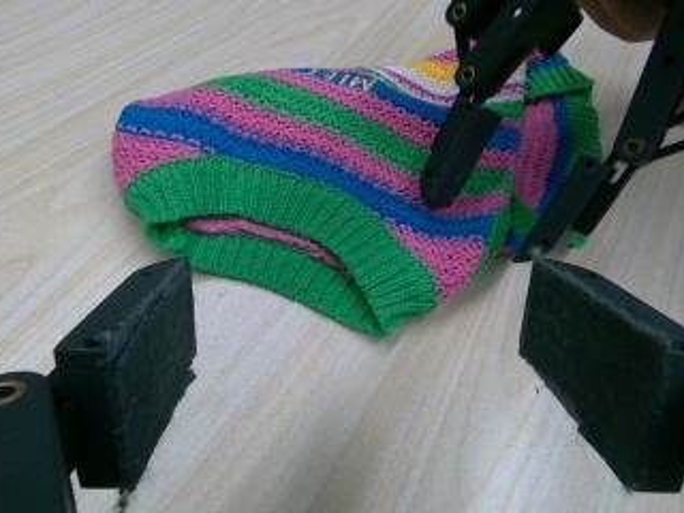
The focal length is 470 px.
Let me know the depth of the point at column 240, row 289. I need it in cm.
The depth is 17.0 cm.
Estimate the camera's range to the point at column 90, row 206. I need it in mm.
Roughly 184 mm.
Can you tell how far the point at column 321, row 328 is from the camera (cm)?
Close to 16.6 cm.
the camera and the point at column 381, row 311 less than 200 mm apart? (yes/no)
Yes
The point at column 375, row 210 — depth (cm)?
I'd estimate 17.9 cm.
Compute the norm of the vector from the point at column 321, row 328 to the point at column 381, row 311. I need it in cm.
~2.2 cm
